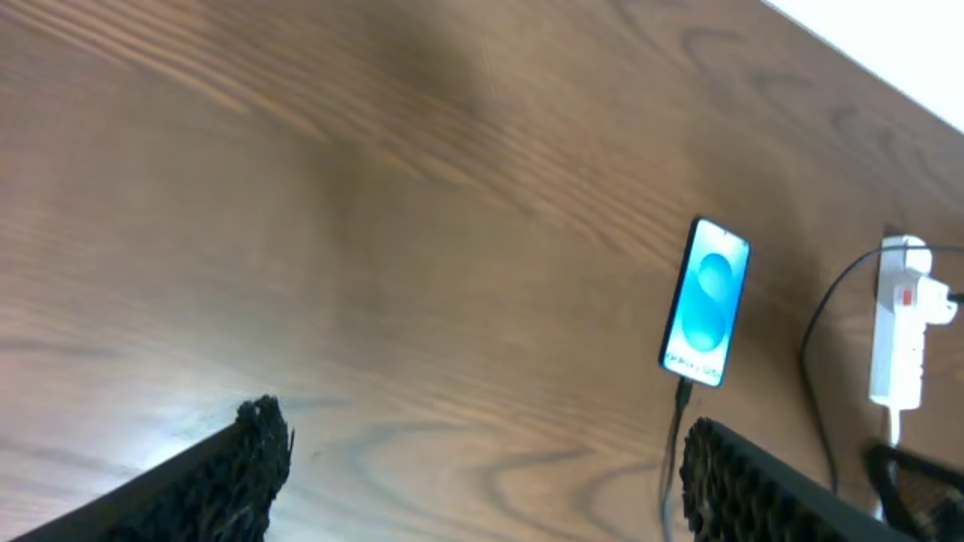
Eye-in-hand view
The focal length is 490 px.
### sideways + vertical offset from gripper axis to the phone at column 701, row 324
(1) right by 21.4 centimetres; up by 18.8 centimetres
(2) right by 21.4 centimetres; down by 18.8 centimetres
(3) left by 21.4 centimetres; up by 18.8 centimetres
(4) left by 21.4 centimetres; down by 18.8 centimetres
(2)

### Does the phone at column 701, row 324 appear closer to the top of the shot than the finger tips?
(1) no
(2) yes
(2)

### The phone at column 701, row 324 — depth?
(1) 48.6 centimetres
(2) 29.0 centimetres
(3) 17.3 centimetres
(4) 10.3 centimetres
(1)

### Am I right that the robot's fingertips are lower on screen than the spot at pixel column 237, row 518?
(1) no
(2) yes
(1)

